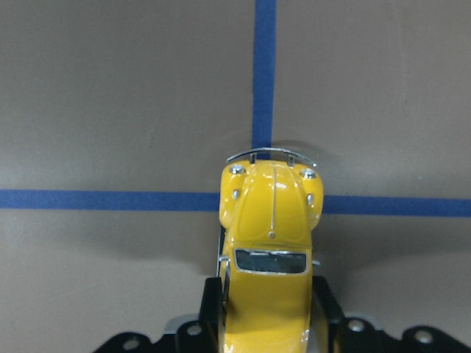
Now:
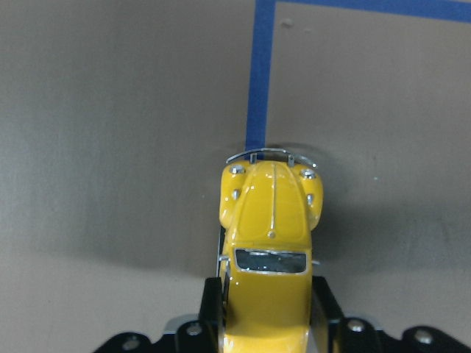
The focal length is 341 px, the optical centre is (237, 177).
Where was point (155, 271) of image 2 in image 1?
out of view
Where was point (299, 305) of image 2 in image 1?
moved
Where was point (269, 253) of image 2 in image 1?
moved
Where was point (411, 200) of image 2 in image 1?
out of view
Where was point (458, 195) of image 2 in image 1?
out of view
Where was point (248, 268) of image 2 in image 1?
moved
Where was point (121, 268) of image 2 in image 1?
out of view
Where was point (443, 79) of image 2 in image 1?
[428, 265]
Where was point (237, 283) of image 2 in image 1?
moved
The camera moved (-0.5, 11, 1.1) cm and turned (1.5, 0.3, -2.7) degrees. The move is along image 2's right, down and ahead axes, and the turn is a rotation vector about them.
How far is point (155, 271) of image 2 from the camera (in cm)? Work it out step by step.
Same point in image 1: out of view, so can't triangulate
Depth by eye: about 18.1 cm
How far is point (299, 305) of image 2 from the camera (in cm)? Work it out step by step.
Same point in image 1: it moved, so can't triangulate
Depth by eye: about 13.7 cm
